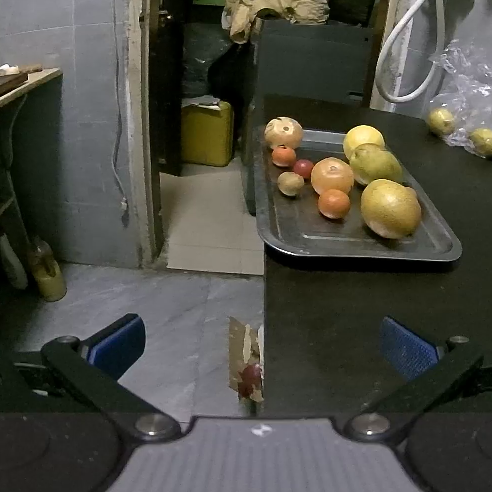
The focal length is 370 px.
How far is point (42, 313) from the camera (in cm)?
110.1
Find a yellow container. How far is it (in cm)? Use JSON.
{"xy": [205, 127], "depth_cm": 187.7}
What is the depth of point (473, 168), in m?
0.558
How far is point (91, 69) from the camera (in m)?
0.911
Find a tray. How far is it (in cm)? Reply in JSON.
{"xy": [291, 226], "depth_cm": 35.8}
